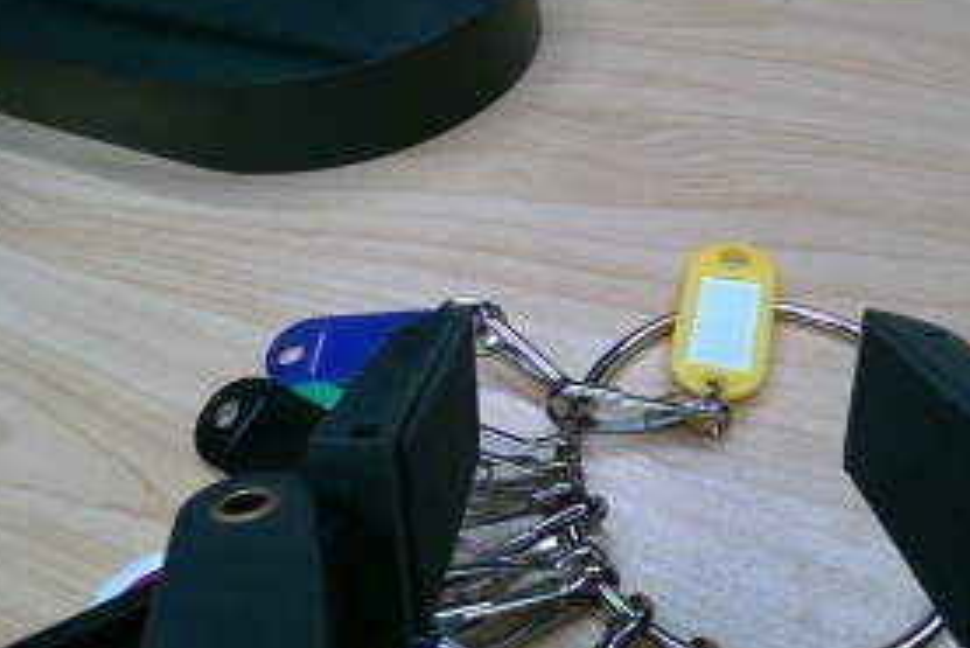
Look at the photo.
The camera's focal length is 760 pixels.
Sharing only one half of the picture, left or right, which half would mostly leave out the black oval tray at x=232, y=47? -> right
Would the black oval tray at x=232, y=47 be on the left or right hand side of a person looking over the camera's shoulder? -> left
